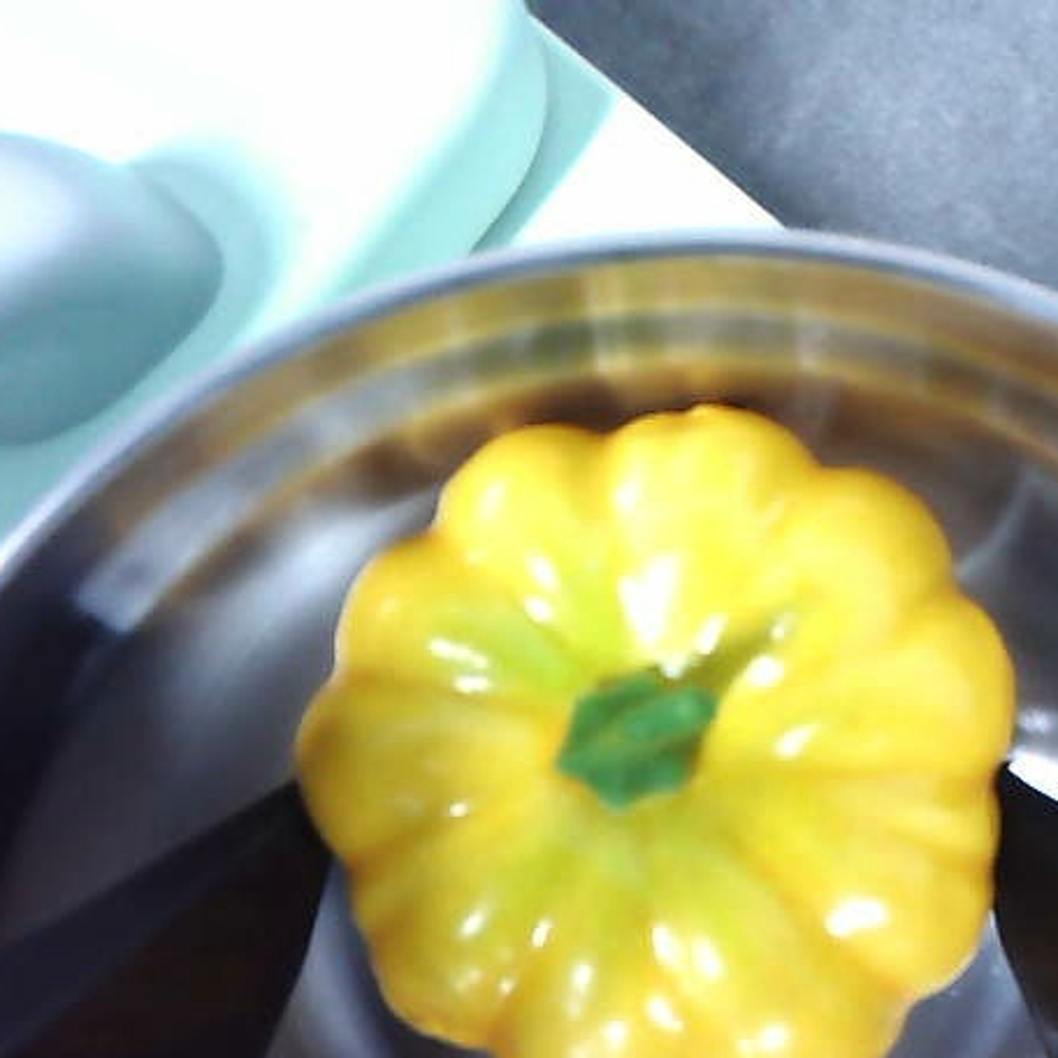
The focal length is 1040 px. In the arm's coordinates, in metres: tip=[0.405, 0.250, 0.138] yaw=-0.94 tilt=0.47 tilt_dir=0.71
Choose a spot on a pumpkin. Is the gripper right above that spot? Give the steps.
Pumpkin: pixel (660, 752)
Going straight down, the gripper lands at: (662, 804)
Error right in the picture: about 0.000 m
Error up in the picture: about 0.008 m
Picture right, in the arm's axes = (cos(yaw), sin(yaw)) = (cos(-0.94), sin(-0.94)) = (0.590, -0.808)
Picture up, in the arm's axes = (-sin(yaw), cos(yaw)) = (0.808, 0.590)
Move = error right * picture right + error up * picture up = 0.000 * (0.590, -0.808) + 0.008 * (0.808, 0.590) = (0.006, 0.005) m
Target = tip + move = (0.405, 0.250) + (0.006, 0.005) = (0.411, 0.255) m
Length of the move = sqrt(0.006^2 + 0.005^2) = 0.008 m
Lined up (within 0.02 m)? 0.008 < 0.02, so yes
